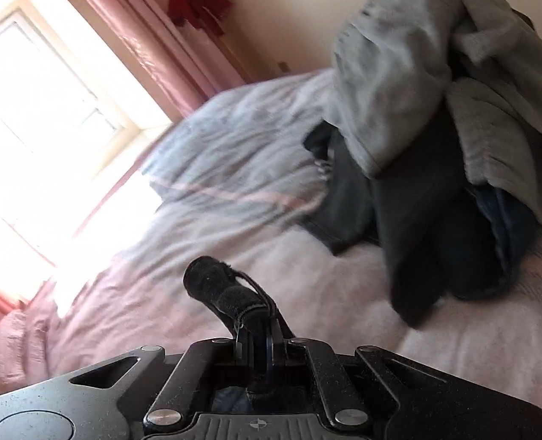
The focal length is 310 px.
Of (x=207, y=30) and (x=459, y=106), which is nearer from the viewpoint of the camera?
(x=459, y=106)

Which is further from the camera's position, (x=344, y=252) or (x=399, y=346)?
(x=344, y=252)

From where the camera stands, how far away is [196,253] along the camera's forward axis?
652 mm

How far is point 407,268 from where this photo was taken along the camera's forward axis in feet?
1.077

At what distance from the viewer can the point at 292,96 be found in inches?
35.47

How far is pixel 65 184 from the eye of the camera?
2100 millimetres

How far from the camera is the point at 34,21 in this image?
1.645 m

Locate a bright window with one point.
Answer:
(24, 95)

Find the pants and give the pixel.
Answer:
[224,290]

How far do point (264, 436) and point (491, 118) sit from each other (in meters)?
0.405

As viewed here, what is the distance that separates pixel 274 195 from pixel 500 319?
475 millimetres

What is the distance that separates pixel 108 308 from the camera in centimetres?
70.8

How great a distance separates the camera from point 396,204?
34.6 cm

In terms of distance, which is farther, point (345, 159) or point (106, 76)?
point (106, 76)

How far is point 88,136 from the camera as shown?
2.198 metres

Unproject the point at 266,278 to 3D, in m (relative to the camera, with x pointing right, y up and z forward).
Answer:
(-0.007, -0.090, 0.485)

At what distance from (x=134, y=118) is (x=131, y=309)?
6.806ft

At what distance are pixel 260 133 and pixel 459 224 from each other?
656 millimetres

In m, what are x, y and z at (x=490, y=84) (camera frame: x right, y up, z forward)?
(0.283, 0.183, 0.313)
